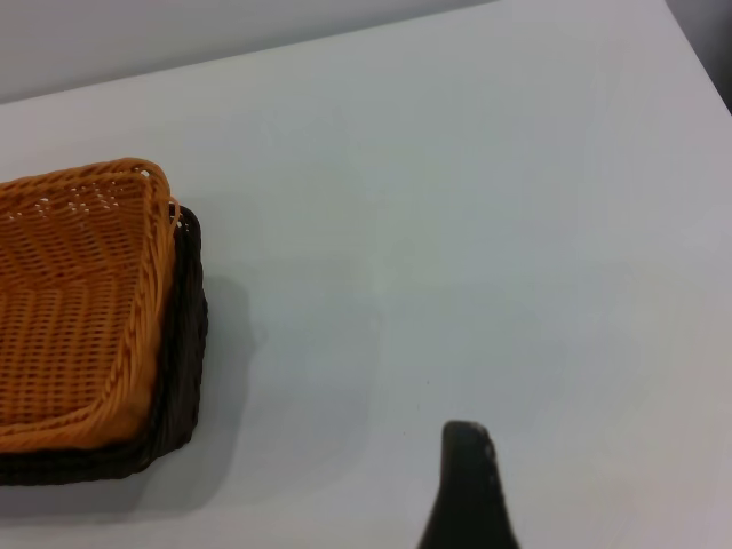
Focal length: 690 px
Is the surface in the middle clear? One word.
Yes
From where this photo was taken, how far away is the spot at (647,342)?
49.2 centimeters
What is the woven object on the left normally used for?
It is normally used for holding or carrying small items.
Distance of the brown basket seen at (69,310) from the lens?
56.7 centimeters
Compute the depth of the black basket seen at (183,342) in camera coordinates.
46.2 centimeters
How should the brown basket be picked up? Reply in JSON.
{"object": "brown basket", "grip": "hold it by the rim", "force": "gentle", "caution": "avoid crushing the weave"}
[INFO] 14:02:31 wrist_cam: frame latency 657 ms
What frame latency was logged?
657 ms
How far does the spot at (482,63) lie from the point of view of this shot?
65.7 centimeters
